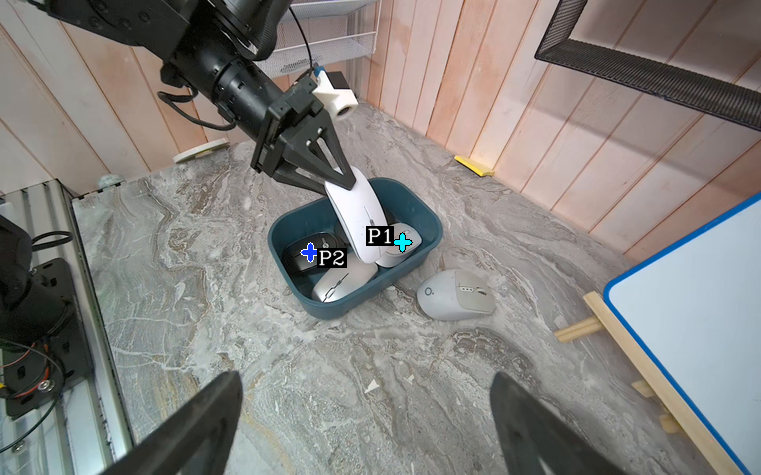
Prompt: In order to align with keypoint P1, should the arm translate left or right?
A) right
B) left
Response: A) right

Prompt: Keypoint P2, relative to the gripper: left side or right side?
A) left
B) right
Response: A) left

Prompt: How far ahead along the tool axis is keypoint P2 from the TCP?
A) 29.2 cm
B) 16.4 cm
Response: A) 29.2 cm

